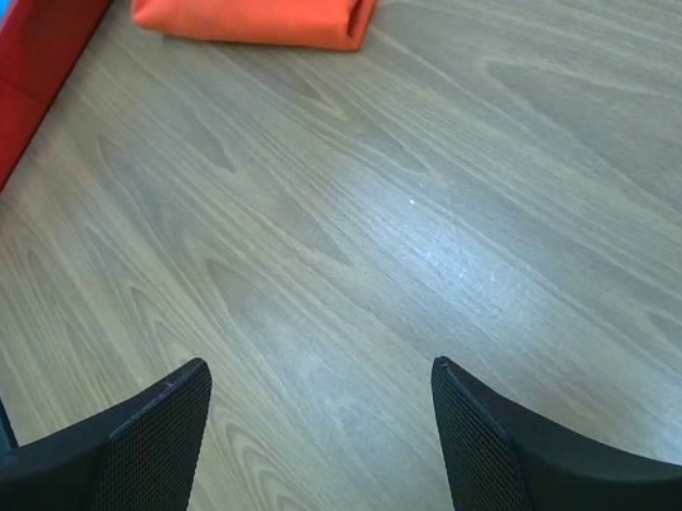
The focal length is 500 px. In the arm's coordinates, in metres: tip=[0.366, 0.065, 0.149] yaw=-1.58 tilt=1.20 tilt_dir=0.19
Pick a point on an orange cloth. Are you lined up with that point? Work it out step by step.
Orange cloth: pixel (322, 24)
Where the gripper would land, going straight down: (445, 402)
Offset right in the image ≈ -0.057 m
Offset up in the image ≈ 0.255 m
Image right, in the arm's axes = (cos(yaw), sin(yaw)) = (cos(-1.58), sin(-1.58)) = (-0.009, -1.000)
Image up, in the arm's axes = (-sin(yaw), cos(yaw)) = (1.000, -0.009)
Move = offset right × image right + offset up × image up = -0.057 × (-0.009, -1.000) + 0.255 × (1.000, -0.009) = (0.256, 0.055) m
New position = tip + move = (0.366, 0.065) + (0.256, 0.055) = (0.622, 0.120) m
Length of the move = √(0.256² + 0.055²) = 0.262 m
Lined up (within 0.02 m)? 0.262 ≥ 0.02, so no
